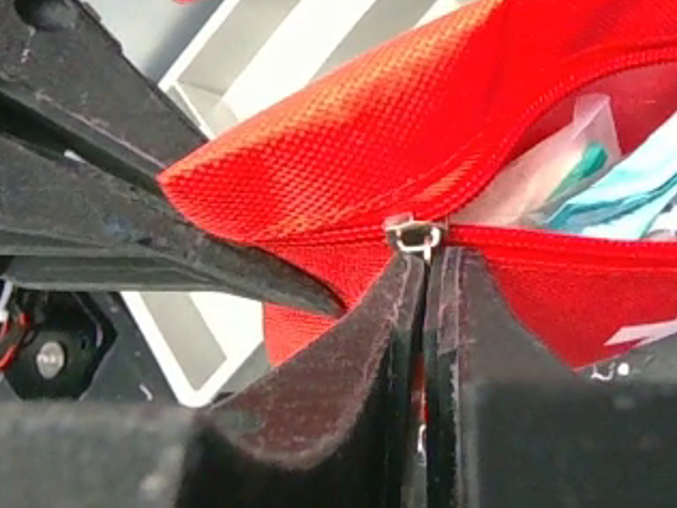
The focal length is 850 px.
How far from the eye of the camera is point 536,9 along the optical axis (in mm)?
130

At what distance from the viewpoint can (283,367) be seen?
9.5 centimetres

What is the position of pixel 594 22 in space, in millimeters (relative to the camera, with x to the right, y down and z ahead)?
(43, -39, 136)

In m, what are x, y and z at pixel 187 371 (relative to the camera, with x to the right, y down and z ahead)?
(-0.066, 0.052, 0.403)

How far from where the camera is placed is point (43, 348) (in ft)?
1.661

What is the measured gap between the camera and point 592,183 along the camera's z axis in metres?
0.169

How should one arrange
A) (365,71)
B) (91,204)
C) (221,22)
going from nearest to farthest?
(365,71) → (91,204) → (221,22)

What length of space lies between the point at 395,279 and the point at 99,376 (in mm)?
390

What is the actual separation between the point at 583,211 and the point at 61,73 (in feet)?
0.335

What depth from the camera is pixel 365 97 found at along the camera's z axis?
0.128 m

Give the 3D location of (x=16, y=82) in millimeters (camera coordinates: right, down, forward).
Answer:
(-53, -29, 146)

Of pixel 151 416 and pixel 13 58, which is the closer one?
pixel 151 416

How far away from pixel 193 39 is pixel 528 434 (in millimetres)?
427

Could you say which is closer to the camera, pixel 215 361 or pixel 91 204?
pixel 91 204

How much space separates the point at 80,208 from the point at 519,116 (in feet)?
0.253

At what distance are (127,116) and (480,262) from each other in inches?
2.71

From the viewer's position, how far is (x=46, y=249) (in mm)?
171

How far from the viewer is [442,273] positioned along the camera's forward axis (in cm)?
13.0

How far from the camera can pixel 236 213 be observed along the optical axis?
5.37 inches

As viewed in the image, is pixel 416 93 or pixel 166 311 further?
pixel 166 311

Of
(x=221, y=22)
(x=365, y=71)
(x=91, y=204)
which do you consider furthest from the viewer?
(x=221, y=22)

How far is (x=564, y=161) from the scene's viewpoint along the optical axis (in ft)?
0.541

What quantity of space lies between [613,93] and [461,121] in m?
0.043
